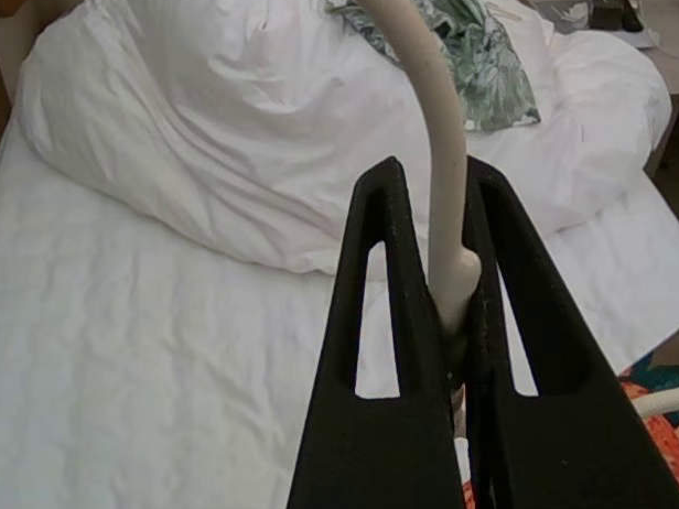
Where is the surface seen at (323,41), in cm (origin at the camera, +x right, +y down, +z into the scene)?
(-2.3, -29.9, 98.3)

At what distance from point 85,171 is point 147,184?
5.65 inches

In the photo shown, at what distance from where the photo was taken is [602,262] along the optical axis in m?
1.128

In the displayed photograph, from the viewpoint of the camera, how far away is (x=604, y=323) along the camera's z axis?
40.74 inches

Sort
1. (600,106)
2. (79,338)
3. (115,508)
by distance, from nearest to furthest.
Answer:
(115,508)
(79,338)
(600,106)

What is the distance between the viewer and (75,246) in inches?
45.31

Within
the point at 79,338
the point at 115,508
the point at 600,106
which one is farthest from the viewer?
the point at 600,106

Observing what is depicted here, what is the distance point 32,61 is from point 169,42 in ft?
1.212

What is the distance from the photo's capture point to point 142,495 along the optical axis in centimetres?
85.8

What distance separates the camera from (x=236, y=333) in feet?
3.391

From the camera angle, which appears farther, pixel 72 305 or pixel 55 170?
pixel 55 170

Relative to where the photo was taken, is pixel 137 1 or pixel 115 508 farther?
pixel 137 1

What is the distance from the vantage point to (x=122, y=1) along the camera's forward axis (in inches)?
45.34

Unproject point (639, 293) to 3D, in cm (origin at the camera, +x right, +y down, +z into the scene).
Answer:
(46.1, 6.0, 108.2)

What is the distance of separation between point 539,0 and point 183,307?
142.4 cm

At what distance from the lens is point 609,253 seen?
1.144m

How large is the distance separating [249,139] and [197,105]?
9.8cm

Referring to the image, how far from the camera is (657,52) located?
5.913ft

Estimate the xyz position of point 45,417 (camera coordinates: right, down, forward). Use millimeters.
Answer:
(-373, 205, 927)

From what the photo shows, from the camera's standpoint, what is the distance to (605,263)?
3.701 feet

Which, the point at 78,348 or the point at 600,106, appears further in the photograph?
the point at 600,106

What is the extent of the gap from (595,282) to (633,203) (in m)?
0.232

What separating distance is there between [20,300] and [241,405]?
383 millimetres
